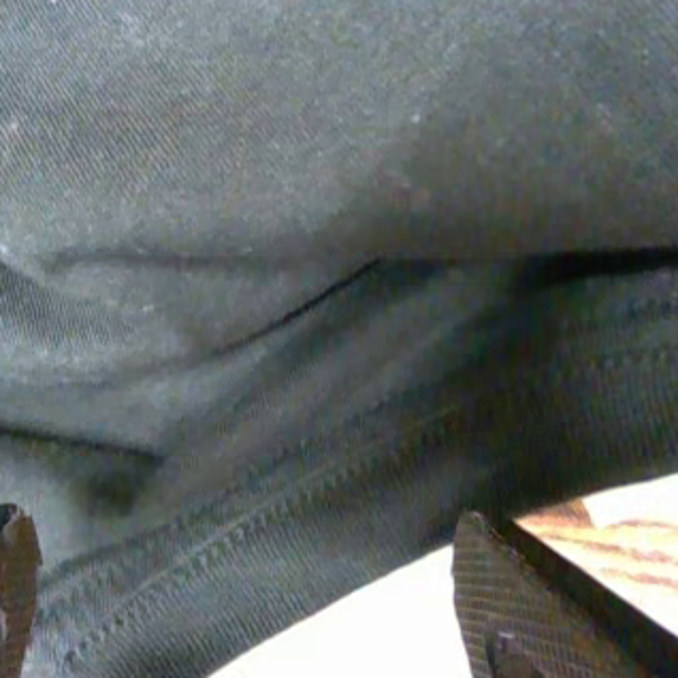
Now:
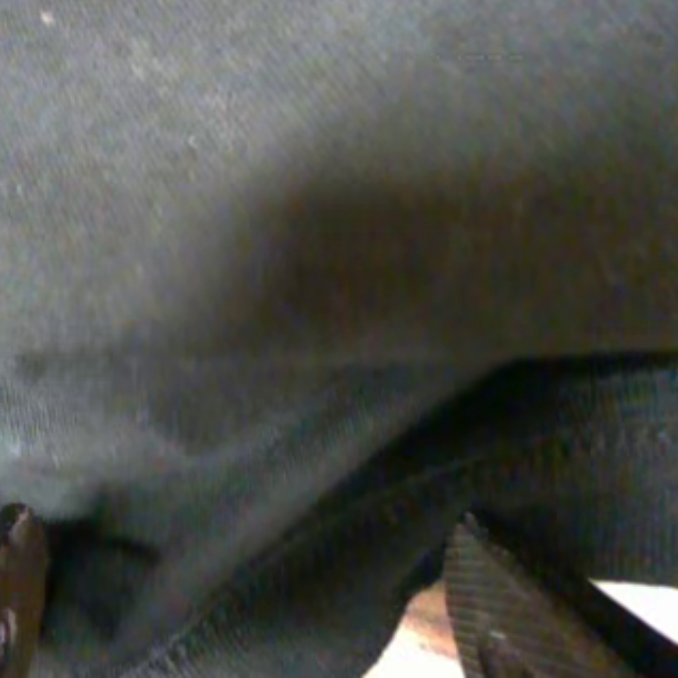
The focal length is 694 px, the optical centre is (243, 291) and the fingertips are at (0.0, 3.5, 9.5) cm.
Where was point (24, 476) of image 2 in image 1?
[51, 387]
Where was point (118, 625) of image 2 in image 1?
[133, 504]
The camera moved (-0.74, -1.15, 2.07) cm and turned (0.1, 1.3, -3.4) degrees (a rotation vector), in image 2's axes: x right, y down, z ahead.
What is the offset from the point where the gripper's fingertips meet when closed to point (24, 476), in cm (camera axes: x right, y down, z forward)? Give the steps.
Same point in image 1: (51, 387)
Lens distortion: small
Without the rotation = (51, 387) rotated by (-0.1, -1.3, 3.4) degrees = (28, 377)
Parallax in y = 377 − 476 = -99 px
Pixels from centre = 377 − 291 = 86 px
Depth = (focal length × move down − pixels from centre × move ahead) ÷ parallax = (694 × (-1.15) − 86 × 2.07) ÷ (-99) = (-798.1 − 178.02) ÷ (-99) = -976.12 ÷ (-99) = 9.9 cm
Right of the camera = (x − centre x) × depth ÷ focal length = (24 − 243) × 9.9 ÷ 694 = -3.1 cm
Down from the camera = (y − centre y) × depth ÷ focal length = (476 − 291) × 9.9 ÷ 694 = 2.6 cm
From the fingertips = (right, down, depth) − fingertips = (-3.1, 2.6, 9.9) − (0.0, 3.5, 9.5) = (-3.1, -0.9, 0.4) cm
Between the fingers? maybe
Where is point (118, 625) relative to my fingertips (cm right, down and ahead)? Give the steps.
Same point in image 1: (133, 504)
Lens distortion: small
Without the rotation = (133, 504) rotated by (-0.1, -1.3, 3.4) degrees = (104, 499)
Parallax in y = 499 − 625 = -126 px
Pixels from centre = 499 − 291 = 208 px
Depth = (focal length × move down − pixels from centre × move ahead) ÷ parallax = (694 × (-1.15) − 208 × 2.07) ÷ (-126) = (-798.1 − 430.56) ÷ (-126) = -1228.66 ÷ (-126) = 9.8 cm
Right of the camera = (x − centre x) × depth ÷ focal length = (118 − 243) × 9.8 ÷ 694 = -1.8 cm
Down from the camera = (y − centre y) × depth ÷ focal length = (625 − 291) × 9.8 ÷ 694 = 4.7 cm
From the fingertips = (right, down, depth) − fingertips = (-1.8, 4.7, 9.8) − (0.0, 3.5, 9.5) = (-1.8, 1.2, 0.3) cm
Between the fingers? maybe
